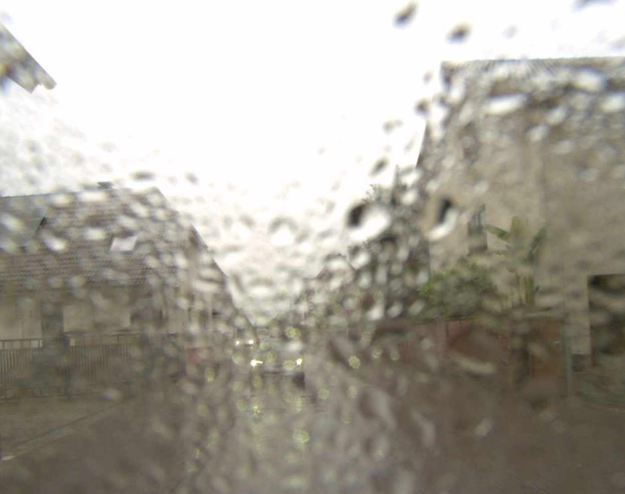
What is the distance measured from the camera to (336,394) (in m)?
11.7

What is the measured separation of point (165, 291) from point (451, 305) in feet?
33.9

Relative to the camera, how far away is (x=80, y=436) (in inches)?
292

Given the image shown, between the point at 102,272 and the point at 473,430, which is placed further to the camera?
the point at 102,272

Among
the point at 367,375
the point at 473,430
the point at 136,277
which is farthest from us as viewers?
the point at 136,277

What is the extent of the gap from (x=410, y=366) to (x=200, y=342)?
924cm

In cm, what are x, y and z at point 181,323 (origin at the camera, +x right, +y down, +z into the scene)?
(-494, 291, 1697)

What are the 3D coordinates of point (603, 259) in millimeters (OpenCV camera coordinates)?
(6619, 346, 10766)

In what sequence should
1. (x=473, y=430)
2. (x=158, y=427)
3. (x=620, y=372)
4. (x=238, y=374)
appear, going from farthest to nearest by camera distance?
(x=238, y=374)
(x=620, y=372)
(x=158, y=427)
(x=473, y=430)

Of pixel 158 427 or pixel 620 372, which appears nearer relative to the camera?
pixel 158 427

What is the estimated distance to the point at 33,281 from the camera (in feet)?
57.3

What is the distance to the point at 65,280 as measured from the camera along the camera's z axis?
660 inches

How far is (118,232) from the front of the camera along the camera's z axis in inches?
760

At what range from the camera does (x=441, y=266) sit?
1750 centimetres

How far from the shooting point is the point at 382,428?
289 inches

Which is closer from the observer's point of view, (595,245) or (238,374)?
(595,245)

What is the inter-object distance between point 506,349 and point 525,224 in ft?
11.5

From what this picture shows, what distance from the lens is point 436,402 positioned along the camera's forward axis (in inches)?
369

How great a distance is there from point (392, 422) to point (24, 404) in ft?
33.2

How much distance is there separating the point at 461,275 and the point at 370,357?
11050 millimetres

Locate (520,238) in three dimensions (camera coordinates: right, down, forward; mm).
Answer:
(4994, -116, 11398)

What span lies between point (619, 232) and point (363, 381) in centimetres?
765

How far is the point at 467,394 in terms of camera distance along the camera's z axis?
10.1 meters
